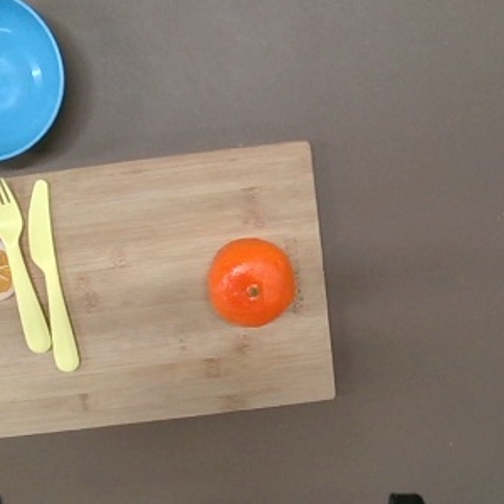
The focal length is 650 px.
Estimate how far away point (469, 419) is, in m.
0.619
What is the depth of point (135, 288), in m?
0.580
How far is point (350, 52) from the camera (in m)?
0.558
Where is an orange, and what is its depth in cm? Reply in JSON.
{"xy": [251, 279], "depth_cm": 52.2}
